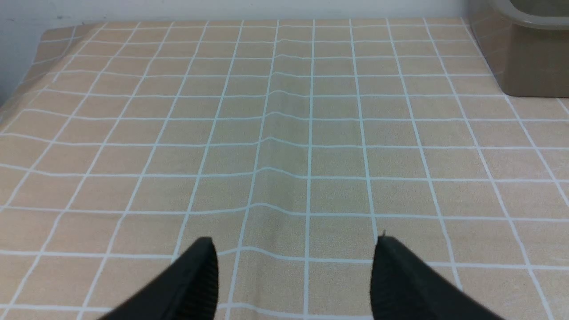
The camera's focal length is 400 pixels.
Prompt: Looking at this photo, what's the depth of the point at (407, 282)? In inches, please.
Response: 3.6 inches

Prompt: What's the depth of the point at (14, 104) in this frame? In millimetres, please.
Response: 422 millimetres

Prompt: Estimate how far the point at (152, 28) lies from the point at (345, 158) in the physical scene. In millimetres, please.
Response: 353 millimetres

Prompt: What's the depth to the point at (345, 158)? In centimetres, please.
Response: 34.7 centimetres

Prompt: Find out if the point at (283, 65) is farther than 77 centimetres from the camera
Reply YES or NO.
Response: NO

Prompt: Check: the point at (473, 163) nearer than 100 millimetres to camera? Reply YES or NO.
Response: NO

